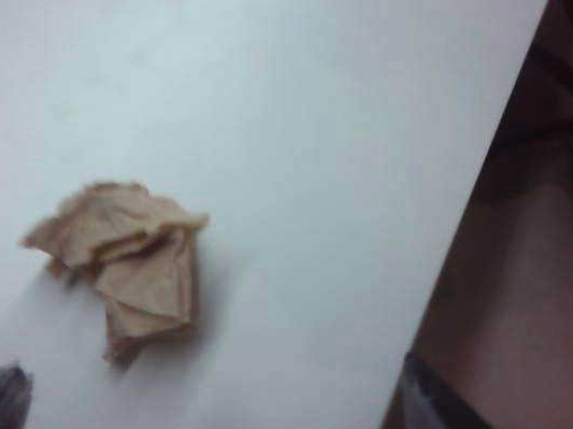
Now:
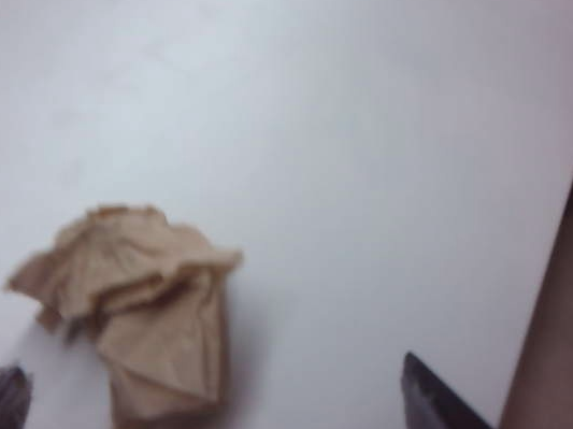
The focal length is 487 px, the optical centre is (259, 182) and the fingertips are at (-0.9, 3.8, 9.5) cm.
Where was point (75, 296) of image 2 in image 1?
[77, 249]
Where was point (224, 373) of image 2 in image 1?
[195, 303]
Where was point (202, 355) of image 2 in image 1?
[178, 289]
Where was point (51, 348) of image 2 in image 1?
[56, 291]
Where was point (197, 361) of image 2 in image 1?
[174, 294]
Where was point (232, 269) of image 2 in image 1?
[201, 228]
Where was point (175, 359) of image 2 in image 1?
[157, 293]
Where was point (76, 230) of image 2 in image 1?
[78, 201]
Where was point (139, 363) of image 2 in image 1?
[128, 297]
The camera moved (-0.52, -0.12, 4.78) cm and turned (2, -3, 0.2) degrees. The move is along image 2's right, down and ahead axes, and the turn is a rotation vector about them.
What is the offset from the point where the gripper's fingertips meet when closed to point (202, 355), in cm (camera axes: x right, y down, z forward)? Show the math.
In image 1: (178, 289)
Lens distortion: small
Corrected for the turn = (178, 289) rotated by (-2, 3, -0.2) degrees = (204, 306)
Disparity in y = 306 − 355 = -49 px
Pixels from centre = 306 − 182 = 124 px
Depth = (focal length × move down − pixels from centre × move ahead) / disparity = (487 × (-0.12) − 124 × 4.78) / (-49) = (-58.44 − 592.72) / (-49) = -651.16 / (-49) = 13.3 cm
Right of the camera = (x − centre x) × depth / focal length = (202 − 259) × 13.3 / 487 = -1.6 cm
Down from the camera = (y − centre y) × depth / focal length = (355 − 182) × 13.3 / 487 = 4.7 cm
From the fingertips = (right, down, depth) − fingertips = (-1.6, 4.7, 13.3) − (-0.9, 3.8, 9.5) = (-0.7, 0.9, 3.8) cm
Between the fingers? no
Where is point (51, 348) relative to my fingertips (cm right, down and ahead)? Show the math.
In image 1: (56, 291)
Lens distortion: small
Corrected for the turn = (56, 291) rotated by (-2, 3, -0.2) degrees = (84, 307)
Disparity in y = 307 − 348 = -41 px
Pixels from centre = 307 − 182 = 125 px
Depth = (focal length × move down − pixels from centre × move ahead) / disparity = (487 × (-0.12) − 125 × 4.78) / (-41) = (-58.44 − 597.5) / (-41) = -655.94 / (-41) = 16.0 cm
Right of the camera = (x − centre x) × depth / focal length = (51 − 259) × 16.0 / 487 = -6.8 cm
Down from the camera = (y − centre y) × depth / focal length = (348 − 182) × 16.0 / 487 = 5.5 cm
From the fingertips = (right, down, depth) − fingertips = (-6.8, 5.5, 16.0) − (-0.9, 3.8, 9.5) = (-5.9, 1.7, 6.5) cm
Between the fingers? no
